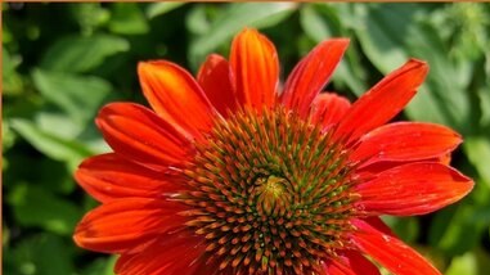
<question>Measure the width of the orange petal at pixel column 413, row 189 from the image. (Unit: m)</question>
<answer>About 0.011 m</answer>
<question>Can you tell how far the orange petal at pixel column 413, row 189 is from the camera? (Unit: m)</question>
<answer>About 0.240 m</answer>
